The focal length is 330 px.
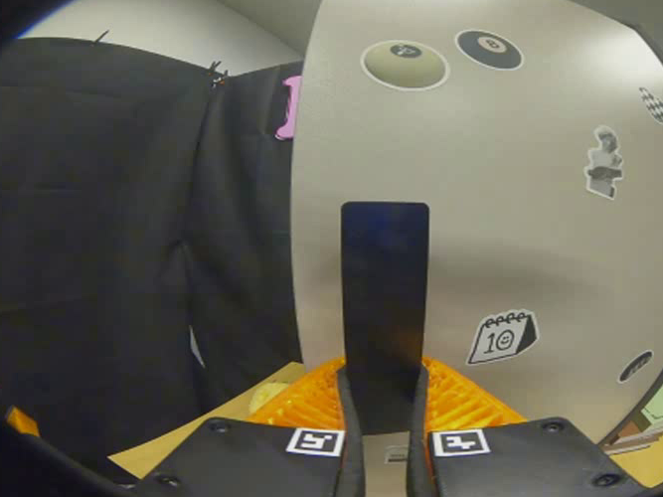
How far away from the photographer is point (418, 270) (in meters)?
0.12

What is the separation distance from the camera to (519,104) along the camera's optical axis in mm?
145

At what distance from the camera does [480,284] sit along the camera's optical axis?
158 mm

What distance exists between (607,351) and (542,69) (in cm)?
24.2

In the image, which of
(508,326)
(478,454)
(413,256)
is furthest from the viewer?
(508,326)

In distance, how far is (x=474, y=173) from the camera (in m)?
0.15

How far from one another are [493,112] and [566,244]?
100 millimetres

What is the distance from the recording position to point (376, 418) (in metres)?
0.12

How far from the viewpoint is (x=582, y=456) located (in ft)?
0.14

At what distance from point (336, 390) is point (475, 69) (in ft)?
0.66

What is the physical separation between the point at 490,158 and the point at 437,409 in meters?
0.14

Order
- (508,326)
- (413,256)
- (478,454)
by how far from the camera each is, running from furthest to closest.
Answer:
(508,326) → (413,256) → (478,454)

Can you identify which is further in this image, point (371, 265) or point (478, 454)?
point (371, 265)

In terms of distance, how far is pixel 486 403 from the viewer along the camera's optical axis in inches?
3.55

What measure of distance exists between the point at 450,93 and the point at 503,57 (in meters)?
0.06

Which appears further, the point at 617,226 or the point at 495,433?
the point at 617,226

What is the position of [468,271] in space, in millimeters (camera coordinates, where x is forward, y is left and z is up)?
(158, -73, -14)

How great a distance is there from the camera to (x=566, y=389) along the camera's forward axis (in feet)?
0.55

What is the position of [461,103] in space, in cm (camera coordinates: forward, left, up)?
(14.7, -6.8, 9.1)

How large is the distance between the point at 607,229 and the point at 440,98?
0.483 ft

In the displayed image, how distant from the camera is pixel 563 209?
0.15 metres

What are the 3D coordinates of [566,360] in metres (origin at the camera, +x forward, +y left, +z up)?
(0.165, -0.159, -0.091)

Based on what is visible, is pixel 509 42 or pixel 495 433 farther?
pixel 509 42
